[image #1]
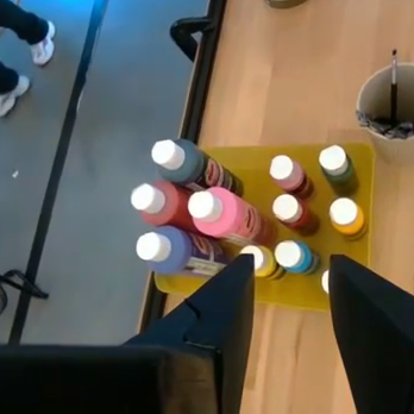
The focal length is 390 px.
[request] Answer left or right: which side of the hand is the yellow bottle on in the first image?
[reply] right
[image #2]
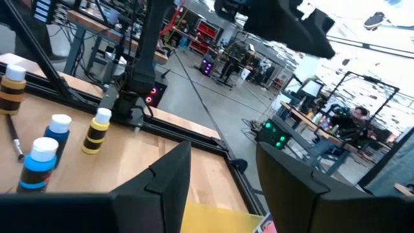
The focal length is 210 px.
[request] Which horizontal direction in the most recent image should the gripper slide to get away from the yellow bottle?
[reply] right
